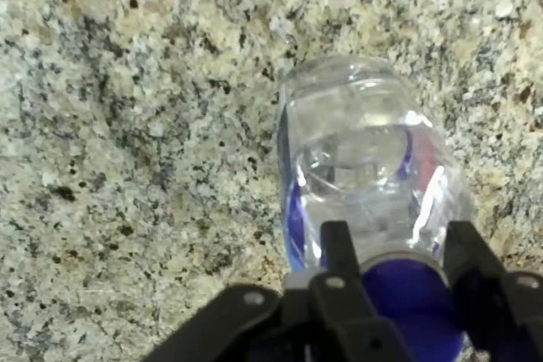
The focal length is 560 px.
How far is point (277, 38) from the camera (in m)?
0.304
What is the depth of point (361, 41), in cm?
30.9
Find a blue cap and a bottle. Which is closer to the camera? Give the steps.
Blue cap: at (404, 283), depth ~ 15.3 cm
Bottle: at (391, 177), depth ~ 19.3 cm
Depths: 15.3 < 19.3
Closer to the camera: blue cap
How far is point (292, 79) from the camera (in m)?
0.288
